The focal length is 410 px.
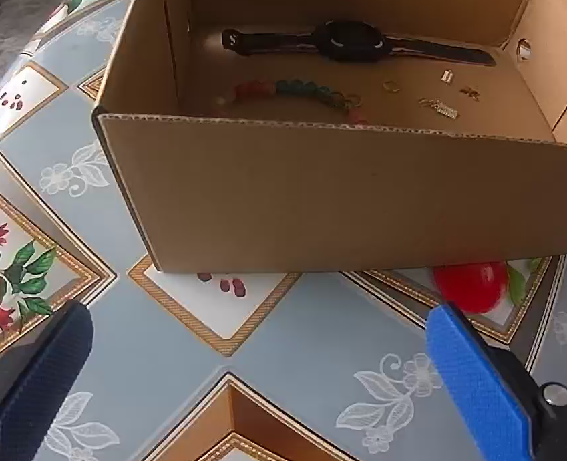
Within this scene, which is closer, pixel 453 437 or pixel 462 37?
pixel 453 437

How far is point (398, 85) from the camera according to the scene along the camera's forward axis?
279mm

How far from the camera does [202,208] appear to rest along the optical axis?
0.477 feet

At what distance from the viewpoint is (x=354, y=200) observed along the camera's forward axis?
0.143m

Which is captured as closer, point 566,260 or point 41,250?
point 41,250

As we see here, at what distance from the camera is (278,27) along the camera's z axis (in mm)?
297

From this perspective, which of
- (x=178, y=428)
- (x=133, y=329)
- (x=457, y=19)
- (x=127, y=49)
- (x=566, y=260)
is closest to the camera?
(x=127, y=49)

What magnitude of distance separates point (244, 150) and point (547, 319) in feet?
0.676

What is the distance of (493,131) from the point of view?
26.8 cm

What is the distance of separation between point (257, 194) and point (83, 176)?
0.140 meters

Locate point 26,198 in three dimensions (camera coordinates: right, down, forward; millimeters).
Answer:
(-153, -17, 211)

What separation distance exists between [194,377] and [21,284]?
0.348 ft

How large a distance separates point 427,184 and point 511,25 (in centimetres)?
28.4

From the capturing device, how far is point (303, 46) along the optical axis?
11.21 inches

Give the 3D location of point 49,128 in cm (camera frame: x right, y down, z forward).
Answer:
(-15.6, -6.6, 23.6)

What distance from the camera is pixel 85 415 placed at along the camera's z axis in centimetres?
16.1

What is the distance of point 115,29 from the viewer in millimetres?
290
